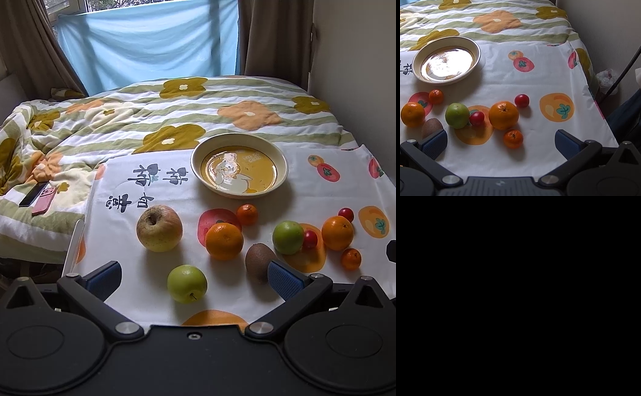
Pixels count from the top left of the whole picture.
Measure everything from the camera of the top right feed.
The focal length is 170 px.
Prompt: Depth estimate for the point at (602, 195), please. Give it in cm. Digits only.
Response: 4.7

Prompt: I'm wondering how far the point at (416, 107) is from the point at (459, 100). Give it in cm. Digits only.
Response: 10.7

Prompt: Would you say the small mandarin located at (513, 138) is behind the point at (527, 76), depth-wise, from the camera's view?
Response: Nope

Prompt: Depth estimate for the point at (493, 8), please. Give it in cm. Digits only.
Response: 105.1

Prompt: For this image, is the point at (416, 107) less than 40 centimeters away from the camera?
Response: Yep

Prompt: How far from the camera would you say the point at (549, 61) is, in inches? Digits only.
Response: 19.7

